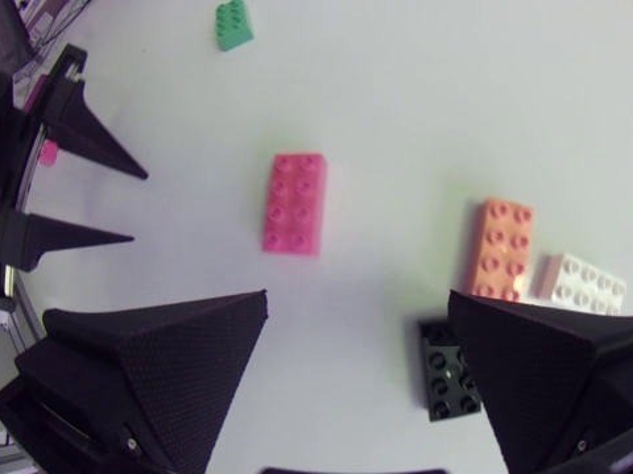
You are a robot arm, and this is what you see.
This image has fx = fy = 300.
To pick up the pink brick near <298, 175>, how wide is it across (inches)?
Approx. 1.3 in.
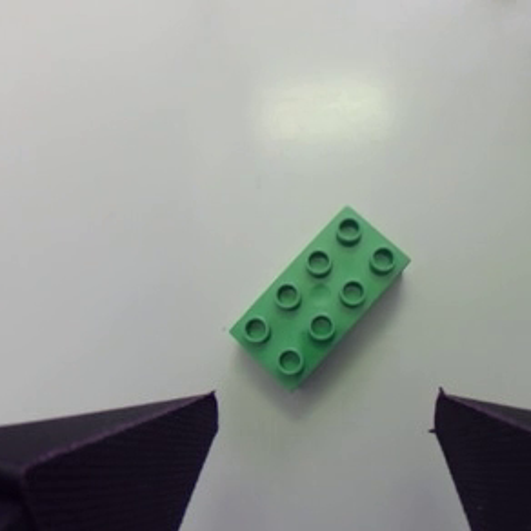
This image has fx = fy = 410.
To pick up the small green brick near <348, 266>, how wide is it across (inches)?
Approx. 1.2 in.
